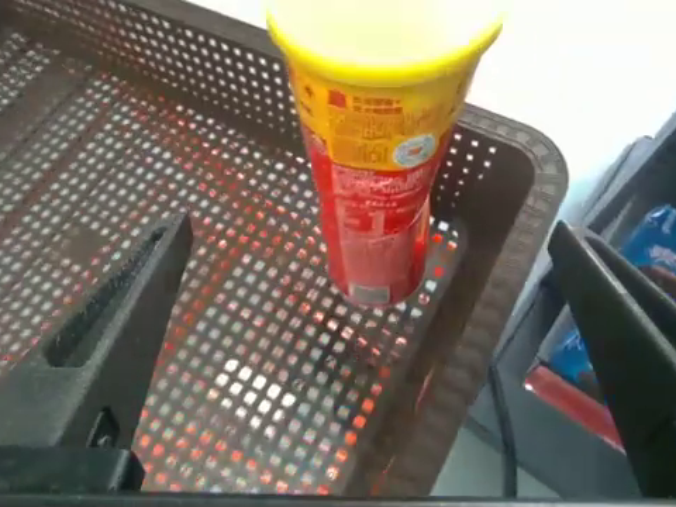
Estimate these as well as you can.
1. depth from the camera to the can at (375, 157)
146 mm
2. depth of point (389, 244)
198 mm
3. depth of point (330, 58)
118 mm
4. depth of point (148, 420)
296 mm
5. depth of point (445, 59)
118 mm
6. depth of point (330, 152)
151 mm
